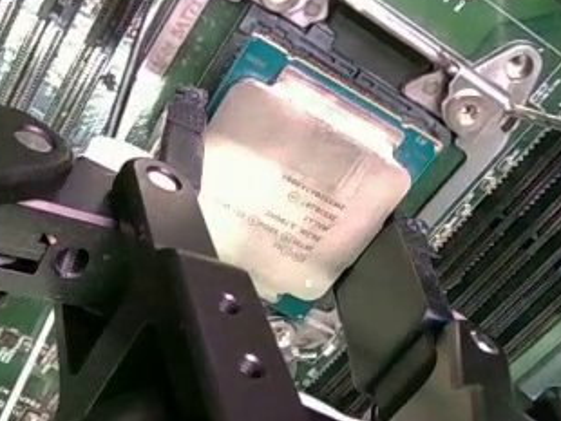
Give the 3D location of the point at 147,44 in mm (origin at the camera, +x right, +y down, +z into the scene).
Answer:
(-27, -34, 145)

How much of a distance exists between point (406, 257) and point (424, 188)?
2.8 centimetres

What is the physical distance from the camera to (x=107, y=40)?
5.67 inches

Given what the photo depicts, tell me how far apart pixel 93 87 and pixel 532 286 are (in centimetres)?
11.4

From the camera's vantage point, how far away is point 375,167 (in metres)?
0.14

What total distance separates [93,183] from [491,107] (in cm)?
8.4

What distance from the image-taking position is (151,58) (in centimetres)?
14.7

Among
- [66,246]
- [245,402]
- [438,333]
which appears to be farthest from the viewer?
[438,333]

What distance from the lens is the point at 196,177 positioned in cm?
12.1

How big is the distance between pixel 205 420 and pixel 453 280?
120 millimetres

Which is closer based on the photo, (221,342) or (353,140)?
(221,342)

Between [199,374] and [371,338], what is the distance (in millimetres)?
71

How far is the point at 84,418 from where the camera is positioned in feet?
0.23

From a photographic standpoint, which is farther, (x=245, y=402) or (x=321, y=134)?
(x=321, y=134)

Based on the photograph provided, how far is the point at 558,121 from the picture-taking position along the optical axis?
0.14 meters

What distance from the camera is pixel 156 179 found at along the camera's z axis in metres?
0.11

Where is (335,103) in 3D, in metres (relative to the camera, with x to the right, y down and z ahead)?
(0.011, -0.021, 0.146)

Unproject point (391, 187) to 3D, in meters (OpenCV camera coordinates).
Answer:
(0.022, -0.005, 0.147)

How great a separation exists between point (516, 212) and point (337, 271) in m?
0.04

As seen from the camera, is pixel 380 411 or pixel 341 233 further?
pixel 341 233

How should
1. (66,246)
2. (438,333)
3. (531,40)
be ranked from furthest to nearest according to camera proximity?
(531,40)
(438,333)
(66,246)

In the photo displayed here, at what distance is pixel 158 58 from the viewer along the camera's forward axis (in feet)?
0.48

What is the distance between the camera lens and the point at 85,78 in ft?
0.48
